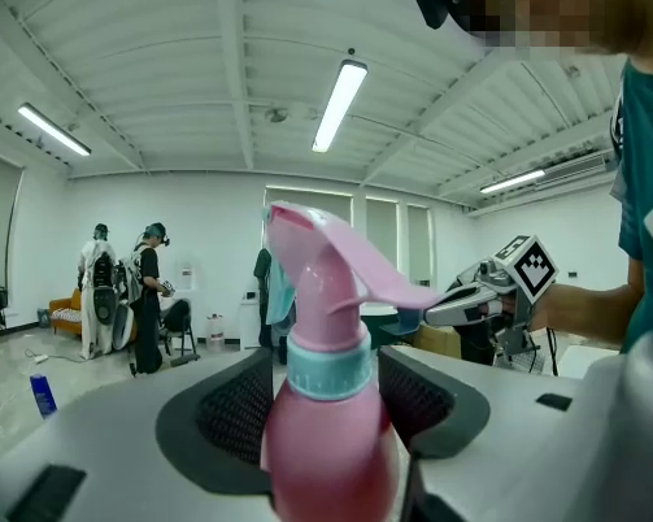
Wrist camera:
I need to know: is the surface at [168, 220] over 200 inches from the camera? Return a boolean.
False
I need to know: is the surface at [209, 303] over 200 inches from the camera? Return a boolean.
False
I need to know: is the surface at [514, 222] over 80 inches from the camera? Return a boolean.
True
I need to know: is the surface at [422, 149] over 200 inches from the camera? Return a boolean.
False
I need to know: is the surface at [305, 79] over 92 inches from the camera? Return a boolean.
False
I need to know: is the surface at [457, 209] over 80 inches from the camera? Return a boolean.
True
